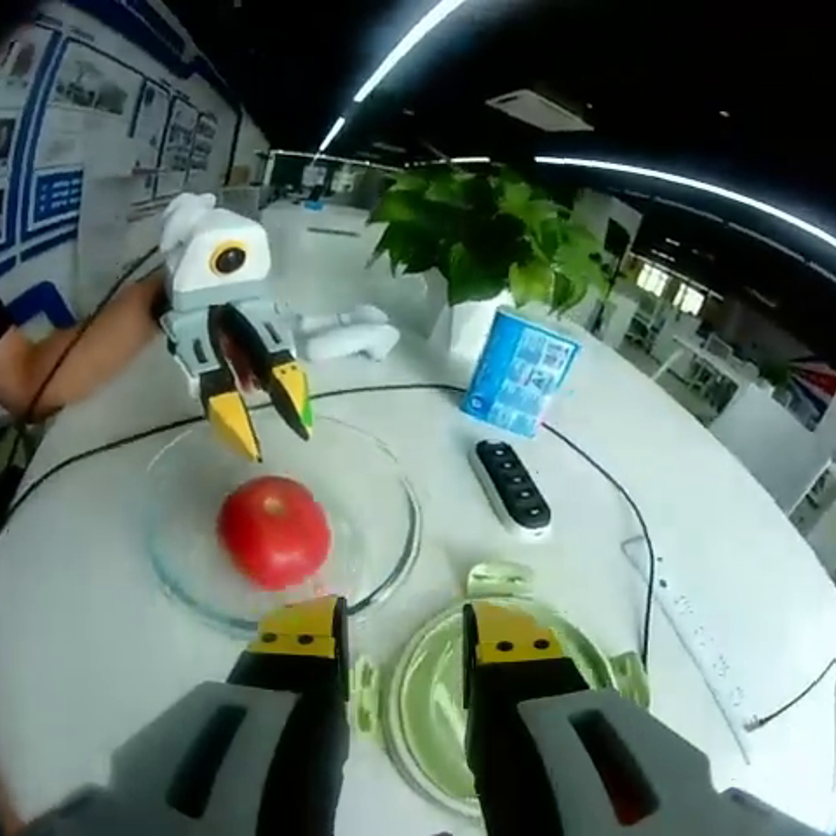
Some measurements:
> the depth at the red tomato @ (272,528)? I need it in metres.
0.186 m
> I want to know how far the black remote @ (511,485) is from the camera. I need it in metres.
0.337 m
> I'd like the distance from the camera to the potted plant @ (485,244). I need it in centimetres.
44.5 cm
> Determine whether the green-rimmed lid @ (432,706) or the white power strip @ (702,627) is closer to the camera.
The green-rimmed lid
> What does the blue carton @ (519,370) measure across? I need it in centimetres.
9.9 cm
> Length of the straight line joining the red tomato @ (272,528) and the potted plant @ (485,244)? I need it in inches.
17.0 in
